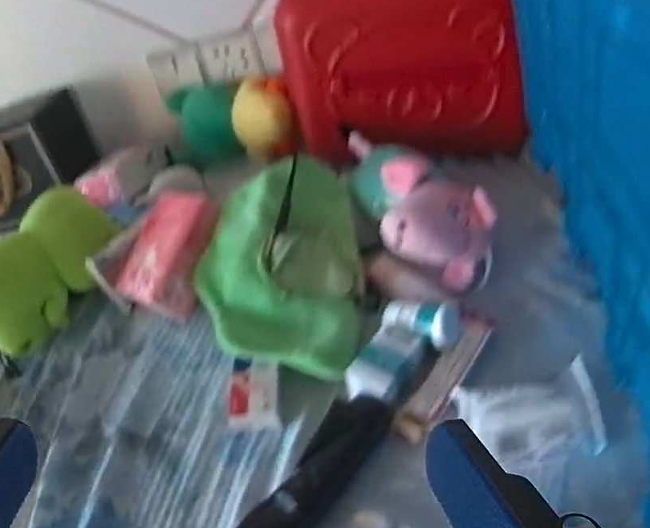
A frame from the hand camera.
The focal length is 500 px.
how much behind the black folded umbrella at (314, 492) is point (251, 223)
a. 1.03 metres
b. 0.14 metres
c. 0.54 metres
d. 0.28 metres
b.
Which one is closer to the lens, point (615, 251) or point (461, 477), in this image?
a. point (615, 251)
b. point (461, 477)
b.
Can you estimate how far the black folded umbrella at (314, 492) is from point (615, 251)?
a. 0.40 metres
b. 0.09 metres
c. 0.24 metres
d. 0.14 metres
c.
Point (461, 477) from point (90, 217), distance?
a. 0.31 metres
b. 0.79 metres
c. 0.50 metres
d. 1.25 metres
c.
